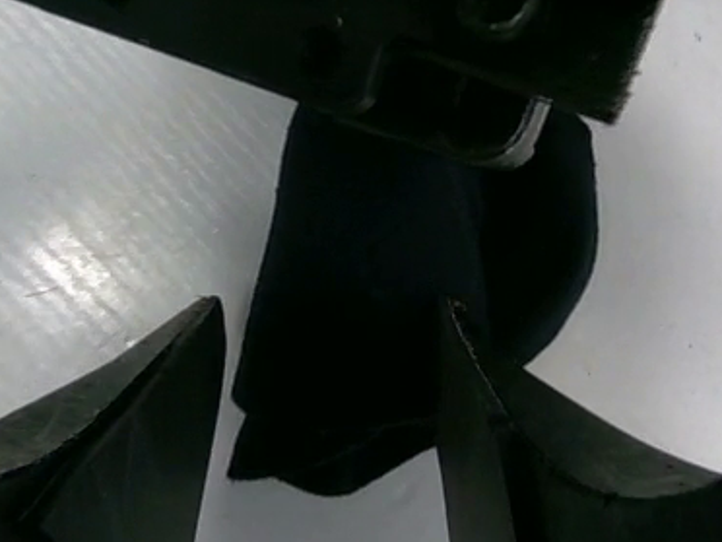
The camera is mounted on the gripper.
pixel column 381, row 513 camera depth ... 174 millimetres
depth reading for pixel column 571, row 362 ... 175 millimetres
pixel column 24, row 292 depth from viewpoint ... 164 millimetres
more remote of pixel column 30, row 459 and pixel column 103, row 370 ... pixel column 103, row 370
